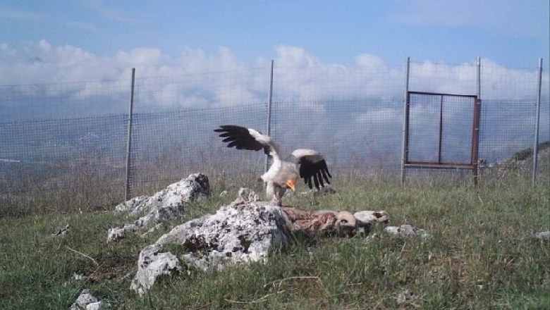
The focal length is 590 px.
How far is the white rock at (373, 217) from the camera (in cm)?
586.7
